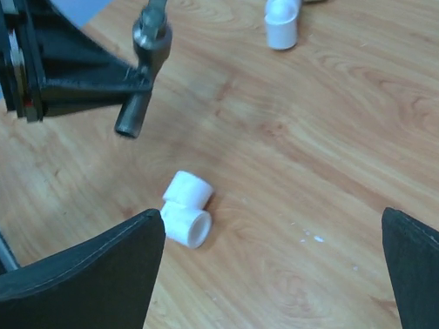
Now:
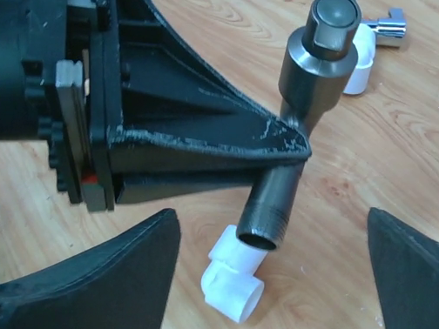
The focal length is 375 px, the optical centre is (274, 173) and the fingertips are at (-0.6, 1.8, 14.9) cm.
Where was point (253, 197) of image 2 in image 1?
[122, 111]
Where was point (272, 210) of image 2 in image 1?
[131, 117]
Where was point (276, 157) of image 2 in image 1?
[132, 90]
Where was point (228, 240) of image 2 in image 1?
[176, 183]
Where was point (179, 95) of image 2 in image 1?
[74, 56]
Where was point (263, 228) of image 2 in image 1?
[126, 125]
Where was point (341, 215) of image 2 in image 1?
[275, 152]
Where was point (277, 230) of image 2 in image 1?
[134, 126]
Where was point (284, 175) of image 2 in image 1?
[138, 98]
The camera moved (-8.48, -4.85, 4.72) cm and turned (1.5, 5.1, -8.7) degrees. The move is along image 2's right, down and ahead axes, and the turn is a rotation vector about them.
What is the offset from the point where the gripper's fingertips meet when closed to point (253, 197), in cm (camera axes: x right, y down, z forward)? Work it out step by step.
Same point in image 1: (122, 111)
Lens distortion: small
With the camera's turn undone = (122, 111) rotated by (-1.5, -5.1, 8.7) degrees = (94, 93)
Disparity in x = 94 − 253 = -159 px
Pixels from centre = 94 − 274 = -180 px
Depth = (focal length × move right − pixels from centre × move ahead) / disparity = (375 × (-8.48) − (-180) × 4.72) / (-159) = (-3180 − (-849.6)) / (-159) = -2330.4 / (-159) = 14.7 cm
Right of the camera = (x − centre x) × depth / focal length = (253 − 274) × 14.7 / 375 = -0.8 cm
Down from the camera = (y − centre y) × depth / focal length = (197 − 173) × 14.7 / 375 = 0.9 cm
Offset = (right, down, depth) − fingertips = (-0.8, 0.9, 14.7) − (-0.6, 1.8, 14.9) = (-0.2, -0.9, -0.2) cm
Is that point where the fingertips would close? maybe
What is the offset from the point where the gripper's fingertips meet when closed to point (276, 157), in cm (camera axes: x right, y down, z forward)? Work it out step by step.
Same point in image 1: (132, 90)
Lens distortion: small
With the camera's turn undone = (132, 90) rotated by (-1.5, -5.1, 8.7) degrees = (108, 74)
Disparity in x = 108 − 276 = -168 px
Pixels from centre = 108 − 274 = -166 px
Depth = (focal length × move right − pixels from centre × move ahead) / disparity = (375 × (-8.48) − (-166) × 4.72) / (-168) = (-3180 − (-783.52)) / (-168) = -2396.48 / (-168) = 14.3 cm
Right of the camera = (x − centre x) × depth / focal length = (276 − 274) × 14.3 / 375 = 0.1 cm
Down from the camera = (y − centre y) × depth / focal length = (157 − 173) × 14.3 / 375 = -0.6 cm
Offset = (right, down, depth) − fingertips = (0.1, -0.6, 14.3) − (-0.6, 1.8, 14.9) = (0.7, -2.4, -0.6) cm
Is that point where the fingertips would close? no
